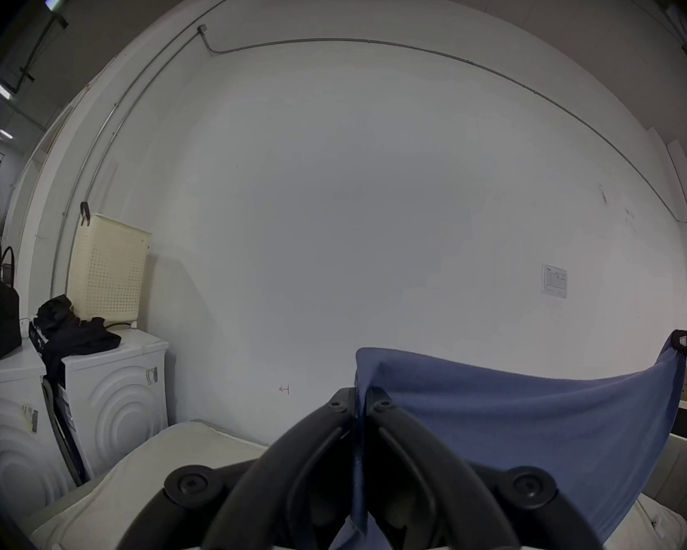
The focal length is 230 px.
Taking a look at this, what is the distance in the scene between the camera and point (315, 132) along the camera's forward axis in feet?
3.648

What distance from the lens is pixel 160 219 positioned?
1.118m

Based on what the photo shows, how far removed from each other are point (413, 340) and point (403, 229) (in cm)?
49.2

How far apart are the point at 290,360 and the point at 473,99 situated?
1880 millimetres

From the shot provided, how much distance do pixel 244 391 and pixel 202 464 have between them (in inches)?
16.44

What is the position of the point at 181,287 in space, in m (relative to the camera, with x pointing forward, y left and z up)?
(1.042, 0.853, -0.051)

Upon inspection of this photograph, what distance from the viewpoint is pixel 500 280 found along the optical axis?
94.9 cm

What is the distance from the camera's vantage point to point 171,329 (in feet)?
3.330

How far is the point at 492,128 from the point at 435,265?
1014mm

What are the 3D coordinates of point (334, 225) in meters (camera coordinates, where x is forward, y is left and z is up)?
(1.026, 0.043, 0.221)

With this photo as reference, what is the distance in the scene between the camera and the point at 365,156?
3.511ft

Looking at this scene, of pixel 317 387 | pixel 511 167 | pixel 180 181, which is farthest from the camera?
pixel 180 181

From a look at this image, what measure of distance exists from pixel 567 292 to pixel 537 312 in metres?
0.292

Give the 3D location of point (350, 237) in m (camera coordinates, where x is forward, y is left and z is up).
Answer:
(1.014, -0.030, 0.163)

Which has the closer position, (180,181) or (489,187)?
(489,187)

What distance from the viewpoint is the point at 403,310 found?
956 mm

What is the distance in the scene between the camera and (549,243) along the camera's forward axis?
37.60 inches

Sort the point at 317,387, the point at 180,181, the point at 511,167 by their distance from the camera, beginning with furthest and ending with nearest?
the point at 180,181
the point at 511,167
the point at 317,387

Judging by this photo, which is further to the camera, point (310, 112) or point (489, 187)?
point (310, 112)

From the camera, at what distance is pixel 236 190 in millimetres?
1092

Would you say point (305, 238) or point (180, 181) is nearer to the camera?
point (305, 238)

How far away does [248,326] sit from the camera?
0.989m

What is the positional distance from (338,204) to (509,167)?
1008 millimetres
